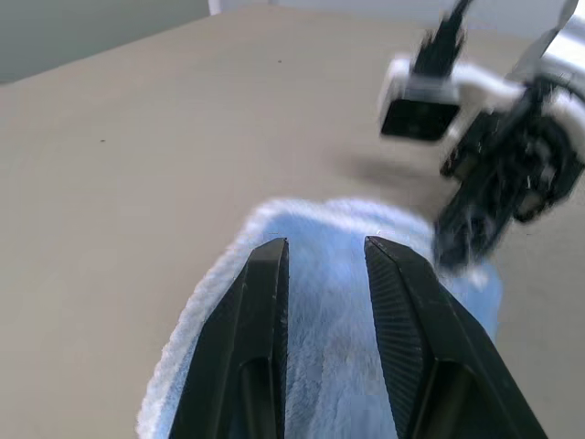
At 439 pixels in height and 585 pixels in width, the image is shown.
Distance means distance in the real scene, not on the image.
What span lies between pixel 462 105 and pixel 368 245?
0.166 m

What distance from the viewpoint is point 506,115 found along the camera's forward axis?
19.7 centimetres

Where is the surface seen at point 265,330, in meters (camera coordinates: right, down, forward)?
(-0.005, 0.019, 0.063)

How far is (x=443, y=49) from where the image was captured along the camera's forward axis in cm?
20.4

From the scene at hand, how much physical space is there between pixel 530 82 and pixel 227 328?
0.216 metres

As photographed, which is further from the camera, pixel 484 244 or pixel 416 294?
pixel 484 244

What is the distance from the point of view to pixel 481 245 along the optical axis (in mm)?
197

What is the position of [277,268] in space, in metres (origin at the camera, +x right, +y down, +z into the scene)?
(-0.003, 0.010, 0.077)

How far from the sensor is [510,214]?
194mm

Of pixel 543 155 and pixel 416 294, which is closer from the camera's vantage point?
pixel 416 294

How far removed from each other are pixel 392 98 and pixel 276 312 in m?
0.193

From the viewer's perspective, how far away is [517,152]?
194 millimetres

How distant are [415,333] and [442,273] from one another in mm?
161

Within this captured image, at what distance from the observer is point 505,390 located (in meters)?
0.056

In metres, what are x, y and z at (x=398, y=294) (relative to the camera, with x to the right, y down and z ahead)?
(0.021, 0.015, 0.073)

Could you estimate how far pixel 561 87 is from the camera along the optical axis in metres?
0.188

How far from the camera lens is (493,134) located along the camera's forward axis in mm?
198

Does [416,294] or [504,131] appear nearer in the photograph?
[416,294]

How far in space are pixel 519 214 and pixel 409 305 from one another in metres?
0.181

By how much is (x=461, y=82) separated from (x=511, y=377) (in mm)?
199

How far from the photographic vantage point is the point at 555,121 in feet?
0.612
